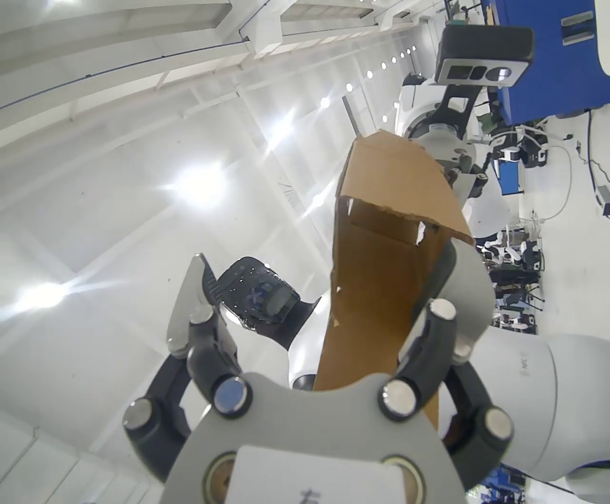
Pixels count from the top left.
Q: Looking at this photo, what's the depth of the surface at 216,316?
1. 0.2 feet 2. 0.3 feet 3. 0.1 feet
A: 2
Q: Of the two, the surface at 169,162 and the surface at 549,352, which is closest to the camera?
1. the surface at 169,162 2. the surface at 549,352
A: 2
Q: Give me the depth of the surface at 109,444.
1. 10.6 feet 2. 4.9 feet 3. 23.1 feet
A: 1
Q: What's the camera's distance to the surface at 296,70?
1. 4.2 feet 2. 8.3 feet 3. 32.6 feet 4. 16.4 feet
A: 4
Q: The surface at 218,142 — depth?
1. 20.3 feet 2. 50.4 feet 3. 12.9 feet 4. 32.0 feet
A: 3
